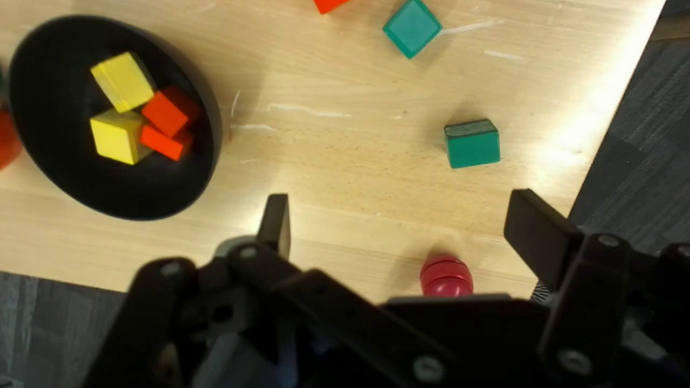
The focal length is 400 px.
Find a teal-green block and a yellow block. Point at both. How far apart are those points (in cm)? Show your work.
Teal-green block: pixel (473, 144), depth ≈ 33.5 cm
Yellow block: pixel (118, 73), depth ≈ 33.4 cm
Offset in the image plane ≈ 30.5 cm
Depth offset = 33.5 - 33.4 = 0.1 cm
Total distance = √(offset in the image plane² + depth offset²) = √(30.5² + 0.1²) = 30.5 cm
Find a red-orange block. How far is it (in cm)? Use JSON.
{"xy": [171, 111], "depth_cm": 34.4}
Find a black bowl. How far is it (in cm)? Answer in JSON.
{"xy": [147, 190], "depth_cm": 38.5}
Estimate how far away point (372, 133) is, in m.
0.38
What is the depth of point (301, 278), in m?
0.09
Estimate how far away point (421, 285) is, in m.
0.44
